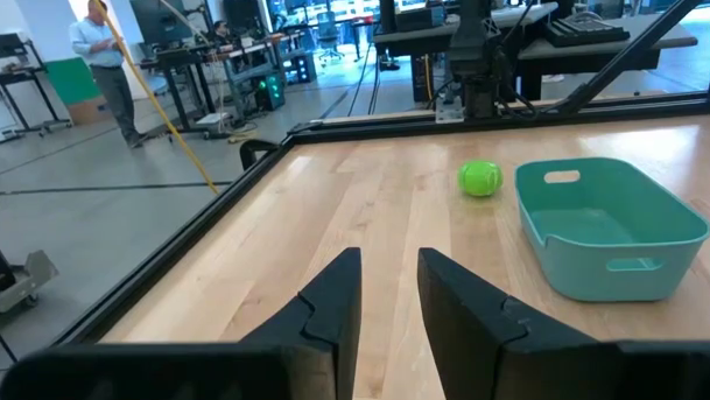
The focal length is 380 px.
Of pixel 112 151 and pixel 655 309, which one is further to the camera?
pixel 112 151

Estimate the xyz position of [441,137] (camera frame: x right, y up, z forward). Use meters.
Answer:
(0.151, 0.111, 0.663)

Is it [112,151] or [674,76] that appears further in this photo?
[112,151]

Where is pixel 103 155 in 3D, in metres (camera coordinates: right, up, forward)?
(-2.666, 0.469, 3.977)

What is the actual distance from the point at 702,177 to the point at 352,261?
0.502 m

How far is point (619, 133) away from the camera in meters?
0.558

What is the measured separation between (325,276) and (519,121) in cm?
64.7

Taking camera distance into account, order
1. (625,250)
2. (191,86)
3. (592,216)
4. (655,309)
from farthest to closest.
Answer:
(191,86) → (592,216) → (655,309) → (625,250)

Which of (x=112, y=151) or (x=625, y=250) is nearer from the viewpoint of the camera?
(x=625, y=250)

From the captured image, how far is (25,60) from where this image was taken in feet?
15.110

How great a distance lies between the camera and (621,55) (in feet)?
1.919

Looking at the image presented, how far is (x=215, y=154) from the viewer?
3405 mm

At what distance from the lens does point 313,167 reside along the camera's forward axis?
0.626 metres

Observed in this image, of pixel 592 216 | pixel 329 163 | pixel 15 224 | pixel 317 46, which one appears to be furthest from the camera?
pixel 317 46

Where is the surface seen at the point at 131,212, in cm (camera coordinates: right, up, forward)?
(-150.5, -8.6, 252.8)

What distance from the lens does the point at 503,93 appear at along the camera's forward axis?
26.42 inches

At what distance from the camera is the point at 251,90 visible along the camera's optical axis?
4313 millimetres

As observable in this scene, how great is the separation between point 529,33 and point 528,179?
0.828 metres

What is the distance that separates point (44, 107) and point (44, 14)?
1.134 metres

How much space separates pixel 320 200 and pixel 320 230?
82 millimetres

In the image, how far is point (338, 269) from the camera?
0.291 ft

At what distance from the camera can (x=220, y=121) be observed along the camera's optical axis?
380.2 centimetres

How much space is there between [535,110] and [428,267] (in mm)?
651
